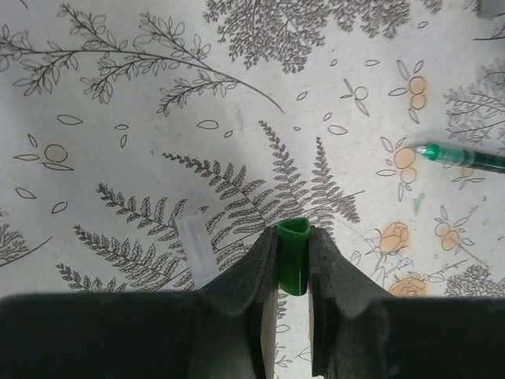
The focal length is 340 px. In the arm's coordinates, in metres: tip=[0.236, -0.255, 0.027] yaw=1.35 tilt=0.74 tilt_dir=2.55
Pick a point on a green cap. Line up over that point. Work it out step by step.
Green cap: pixel (293, 229)
Spot straight below the gripper: (287, 225)
Gap right in the picture ≈ -0.007 m
Gap up in the picture ≈ 0.009 m
Picture right, in the arm's axes = (cos(yaw), sin(yaw)) = (cos(1.35), sin(1.35)) = (0.219, 0.976)
Picture up, in the arm's axes = (-sin(yaw), cos(yaw)) = (-0.976, 0.219)
Move = gap right × picture right + gap up × picture up = -0.007 × (0.219, 0.976) + 0.009 × (-0.976, 0.219) = (-0.010, -0.005) m
Target = tip + move = (0.236, -0.255) + (-0.010, -0.005) = (0.226, -0.260) m
Distance to move = √((-0.010)² + (-0.005)²) = 0.011 m
Lined up before the move (within 0.02 m)? 0.011 < 0.02, so yes
